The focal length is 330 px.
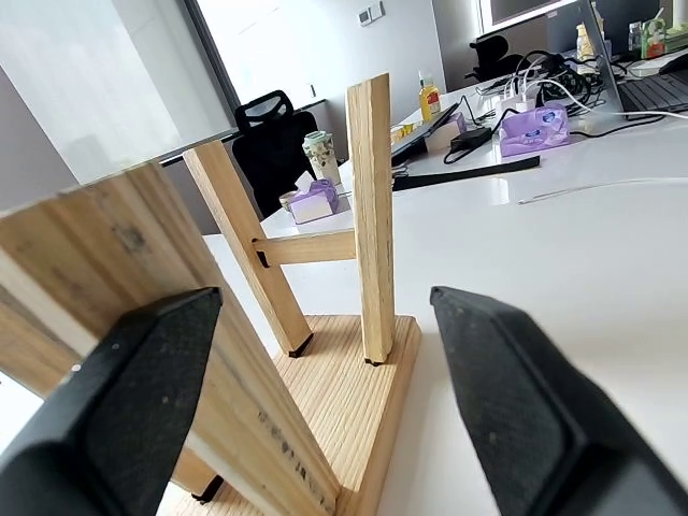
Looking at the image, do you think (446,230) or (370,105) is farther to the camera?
(446,230)

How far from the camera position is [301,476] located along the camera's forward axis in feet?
0.548

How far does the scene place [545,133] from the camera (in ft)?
2.062

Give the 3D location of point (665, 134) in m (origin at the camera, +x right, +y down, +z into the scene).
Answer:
(0.534, -0.229, 0.517)

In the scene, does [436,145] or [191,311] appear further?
[436,145]

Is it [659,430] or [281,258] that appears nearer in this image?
[659,430]

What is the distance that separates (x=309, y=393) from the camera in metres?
0.274

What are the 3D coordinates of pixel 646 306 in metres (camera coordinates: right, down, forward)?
(0.254, 0.024, 0.265)

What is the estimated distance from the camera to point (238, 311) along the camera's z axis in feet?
0.406

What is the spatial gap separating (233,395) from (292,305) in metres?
0.192

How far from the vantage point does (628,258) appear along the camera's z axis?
1.042ft

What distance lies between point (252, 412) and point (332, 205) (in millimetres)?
655

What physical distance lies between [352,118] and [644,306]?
281mm

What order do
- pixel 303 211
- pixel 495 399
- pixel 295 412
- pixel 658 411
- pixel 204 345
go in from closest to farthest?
1. pixel 495 399
2. pixel 204 345
3. pixel 295 412
4. pixel 658 411
5. pixel 303 211

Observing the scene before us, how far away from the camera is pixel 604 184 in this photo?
1.481 ft

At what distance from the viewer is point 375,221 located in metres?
0.208

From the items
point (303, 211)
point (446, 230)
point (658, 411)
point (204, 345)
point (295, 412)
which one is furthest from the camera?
point (303, 211)

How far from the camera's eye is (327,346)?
12.44 inches

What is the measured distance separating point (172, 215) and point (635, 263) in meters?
0.396

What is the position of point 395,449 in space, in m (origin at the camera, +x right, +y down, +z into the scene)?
(0.043, 0.124, 0.234)

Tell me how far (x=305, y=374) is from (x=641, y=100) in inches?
34.61

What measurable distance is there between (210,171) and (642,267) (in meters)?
0.392

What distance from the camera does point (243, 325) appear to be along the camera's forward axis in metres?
0.127
